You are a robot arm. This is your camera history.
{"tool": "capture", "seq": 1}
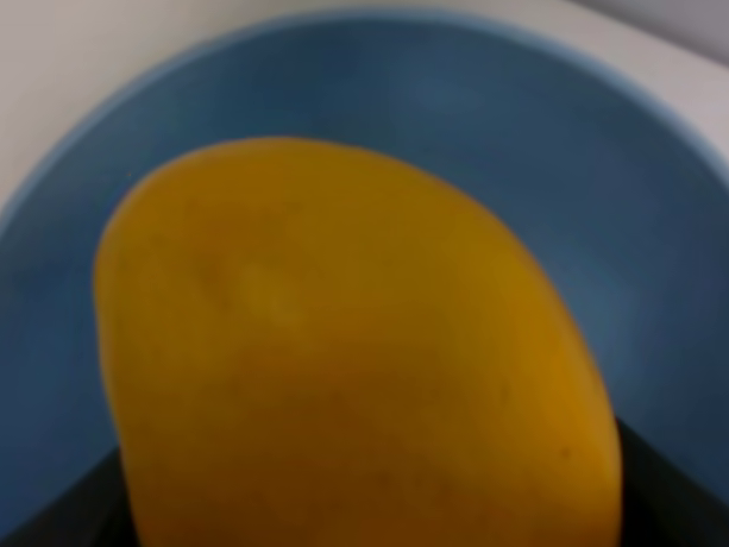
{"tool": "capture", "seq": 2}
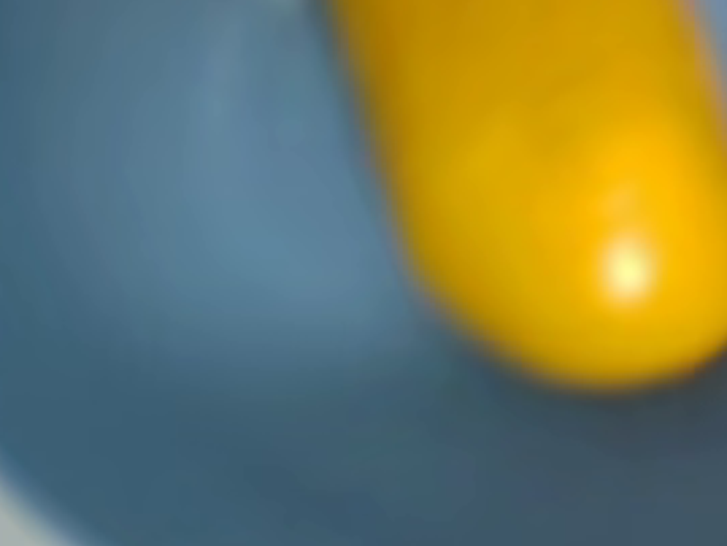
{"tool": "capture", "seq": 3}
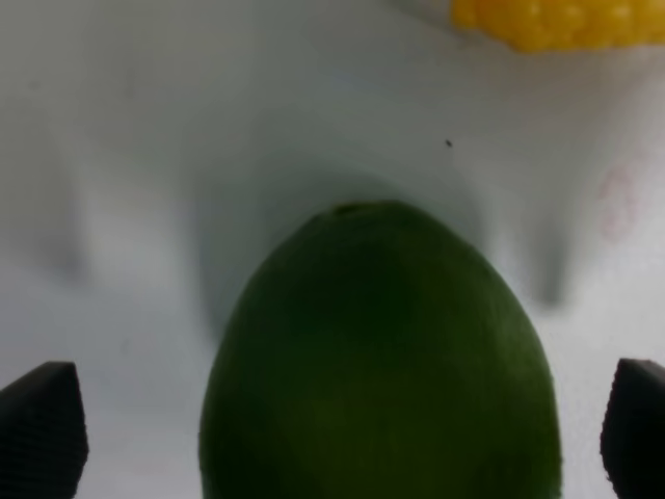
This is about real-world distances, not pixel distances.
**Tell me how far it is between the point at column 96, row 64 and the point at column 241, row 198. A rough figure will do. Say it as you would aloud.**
four centimetres

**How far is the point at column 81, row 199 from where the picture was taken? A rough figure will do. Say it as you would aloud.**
fifteen centimetres

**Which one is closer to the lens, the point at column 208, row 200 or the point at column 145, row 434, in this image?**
the point at column 208, row 200

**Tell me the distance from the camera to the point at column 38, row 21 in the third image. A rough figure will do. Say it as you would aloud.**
thirteen centimetres

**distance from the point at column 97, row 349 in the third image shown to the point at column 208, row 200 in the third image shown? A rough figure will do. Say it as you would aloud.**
five centimetres

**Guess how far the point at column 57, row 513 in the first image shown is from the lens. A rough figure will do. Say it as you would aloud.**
eight centimetres

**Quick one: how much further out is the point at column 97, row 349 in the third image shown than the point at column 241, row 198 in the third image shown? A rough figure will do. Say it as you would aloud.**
two centimetres

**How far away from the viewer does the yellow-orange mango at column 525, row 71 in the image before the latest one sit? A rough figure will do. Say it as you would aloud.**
twenty-five centimetres

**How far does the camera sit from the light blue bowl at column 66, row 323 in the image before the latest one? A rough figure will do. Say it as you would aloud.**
twenty-seven centimetres

